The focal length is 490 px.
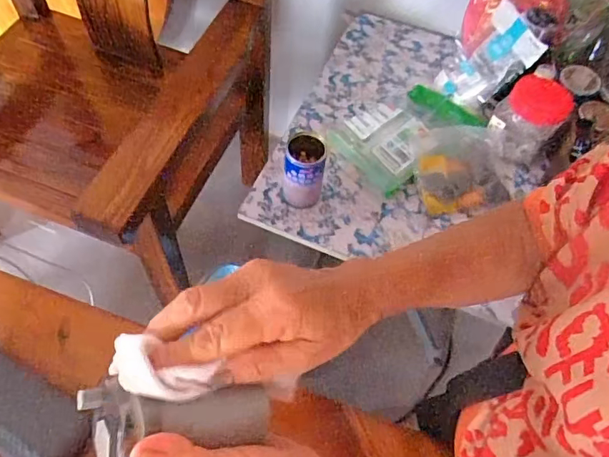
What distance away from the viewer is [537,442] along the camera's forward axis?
34.8 centimetres

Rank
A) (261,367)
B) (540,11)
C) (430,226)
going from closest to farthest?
(261,367), (430,226), (540,11)

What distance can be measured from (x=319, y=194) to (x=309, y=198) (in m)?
0.017

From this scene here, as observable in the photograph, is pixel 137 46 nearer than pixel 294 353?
No

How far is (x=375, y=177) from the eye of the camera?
2.785 feet

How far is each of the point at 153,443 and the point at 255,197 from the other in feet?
2.025

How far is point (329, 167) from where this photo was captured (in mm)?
871

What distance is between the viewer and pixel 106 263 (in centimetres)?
138.6

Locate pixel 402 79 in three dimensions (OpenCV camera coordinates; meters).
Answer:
(0.201, -0.307, 1.012)

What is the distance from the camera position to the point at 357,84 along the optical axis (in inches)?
39.24

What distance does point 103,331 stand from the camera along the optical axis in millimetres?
518

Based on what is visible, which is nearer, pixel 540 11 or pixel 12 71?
pixel 540 11

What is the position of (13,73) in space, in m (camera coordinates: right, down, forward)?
(-0.664, -0.354, 1.100)

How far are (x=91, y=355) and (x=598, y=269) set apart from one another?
45.9 cm

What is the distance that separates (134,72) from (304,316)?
0.964 m

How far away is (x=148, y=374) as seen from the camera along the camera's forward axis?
24.8cm

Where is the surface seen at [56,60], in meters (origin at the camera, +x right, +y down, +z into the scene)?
(-0.553, -0.375, 1.078)

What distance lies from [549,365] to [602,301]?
56 millimetres

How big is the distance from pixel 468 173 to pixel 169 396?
27.70 inches

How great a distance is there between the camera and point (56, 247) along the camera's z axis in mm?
1344

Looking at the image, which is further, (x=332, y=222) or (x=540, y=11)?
(x=540, y=11)

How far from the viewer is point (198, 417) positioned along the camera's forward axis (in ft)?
0.852

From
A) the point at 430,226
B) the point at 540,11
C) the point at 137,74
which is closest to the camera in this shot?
the point at 430,226
